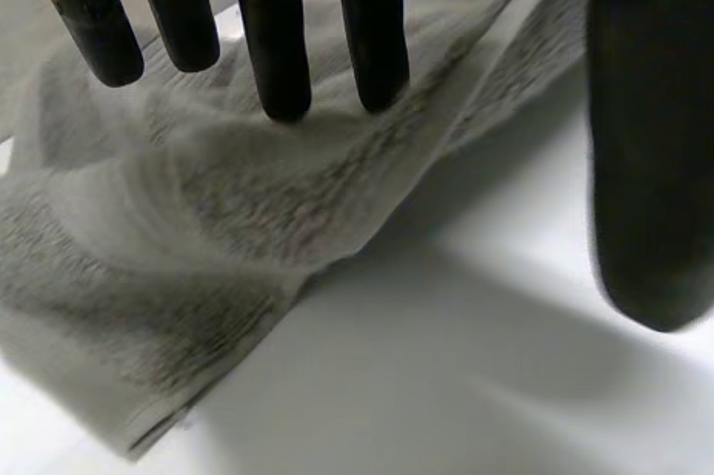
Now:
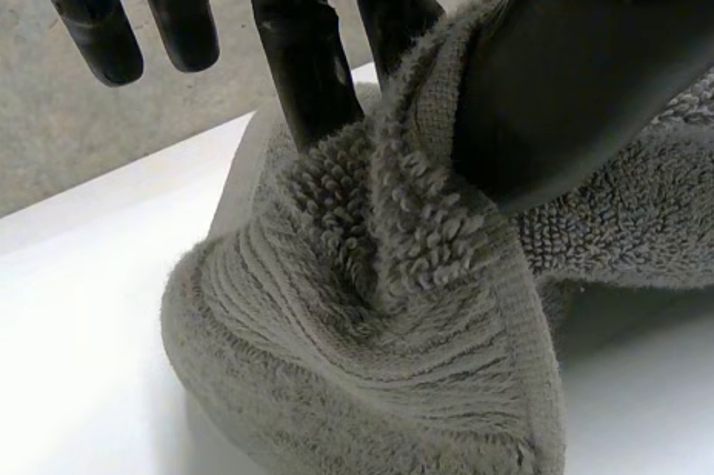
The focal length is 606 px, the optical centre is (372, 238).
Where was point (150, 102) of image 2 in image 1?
out of view
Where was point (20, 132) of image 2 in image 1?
out of view
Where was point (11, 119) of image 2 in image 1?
out of view
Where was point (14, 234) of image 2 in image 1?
out of view
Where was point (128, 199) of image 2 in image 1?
out of view
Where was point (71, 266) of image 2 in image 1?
out of view
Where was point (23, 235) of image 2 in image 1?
out of view
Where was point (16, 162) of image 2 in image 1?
out of view
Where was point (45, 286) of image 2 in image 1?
out of view
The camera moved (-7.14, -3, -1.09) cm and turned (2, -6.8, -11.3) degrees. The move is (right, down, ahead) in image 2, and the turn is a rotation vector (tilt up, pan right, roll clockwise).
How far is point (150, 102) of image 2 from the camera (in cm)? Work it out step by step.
In image 1: out of view, so can't triangulate
Depth by eye ≈ 63.2 cm
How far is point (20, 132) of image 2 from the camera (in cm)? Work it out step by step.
In image 1: out of view, so can't triangulate
Depth by eye ≈ 59.5 cm
